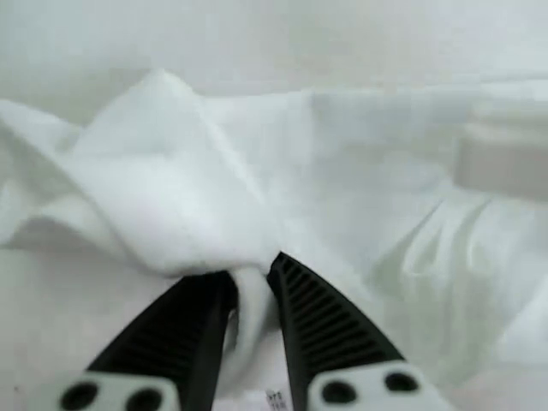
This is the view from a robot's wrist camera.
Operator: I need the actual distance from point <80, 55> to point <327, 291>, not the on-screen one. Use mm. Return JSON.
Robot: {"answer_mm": 140}
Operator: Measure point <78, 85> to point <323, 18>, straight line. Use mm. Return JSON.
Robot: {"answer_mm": 106}
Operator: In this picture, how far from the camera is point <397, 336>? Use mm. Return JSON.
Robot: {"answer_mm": 164}
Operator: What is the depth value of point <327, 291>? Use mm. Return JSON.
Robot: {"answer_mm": 103}
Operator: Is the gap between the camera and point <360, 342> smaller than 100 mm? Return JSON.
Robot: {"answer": true}
